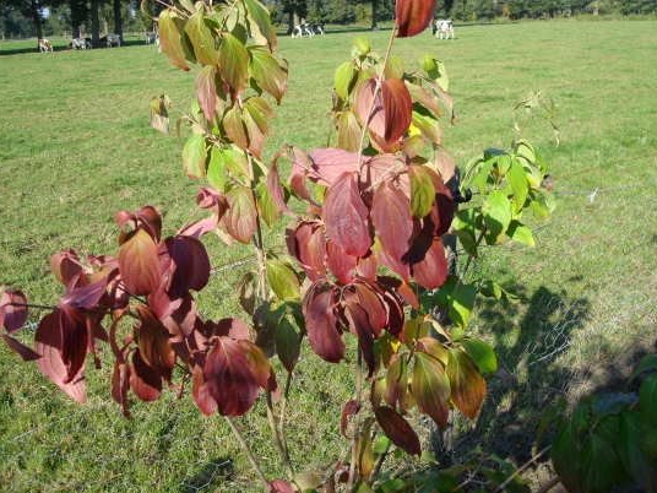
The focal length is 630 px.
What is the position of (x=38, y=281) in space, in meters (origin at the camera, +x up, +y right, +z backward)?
(-0.24, -1.96, -4.33)

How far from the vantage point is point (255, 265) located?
363cm

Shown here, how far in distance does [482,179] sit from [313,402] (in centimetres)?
165

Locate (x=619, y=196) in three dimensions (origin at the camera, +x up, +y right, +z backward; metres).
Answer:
(0.45, 2.63, -5.66)

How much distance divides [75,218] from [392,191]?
535 centimetres

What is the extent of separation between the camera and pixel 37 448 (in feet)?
8.78

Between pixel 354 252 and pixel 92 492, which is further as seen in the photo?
pixel 92 492

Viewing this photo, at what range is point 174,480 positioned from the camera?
247 centimetres

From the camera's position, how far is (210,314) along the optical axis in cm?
370

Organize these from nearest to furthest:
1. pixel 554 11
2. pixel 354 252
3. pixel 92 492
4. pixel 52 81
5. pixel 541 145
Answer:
pixel 354 252 → pixel 92 492 → pixel 541 145 → pixel 52 81 → pixel 554 11

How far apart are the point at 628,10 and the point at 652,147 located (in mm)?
68566

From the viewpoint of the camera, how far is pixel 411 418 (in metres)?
2.51

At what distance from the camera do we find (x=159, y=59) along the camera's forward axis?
2204 cm

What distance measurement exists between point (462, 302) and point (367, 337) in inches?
25.9

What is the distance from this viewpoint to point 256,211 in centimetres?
119

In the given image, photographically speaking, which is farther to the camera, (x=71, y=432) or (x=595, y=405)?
(x=71, y=432)

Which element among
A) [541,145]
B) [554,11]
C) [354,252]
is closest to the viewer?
[354,252]

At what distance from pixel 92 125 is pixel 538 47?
1754cm

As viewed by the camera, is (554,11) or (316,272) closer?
(316,272)

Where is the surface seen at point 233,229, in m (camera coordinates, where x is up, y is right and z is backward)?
(0.03, -0.17, -1.14)

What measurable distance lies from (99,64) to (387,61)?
22.3 metres

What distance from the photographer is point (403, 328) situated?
1.17m

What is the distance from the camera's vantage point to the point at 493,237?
162 cm
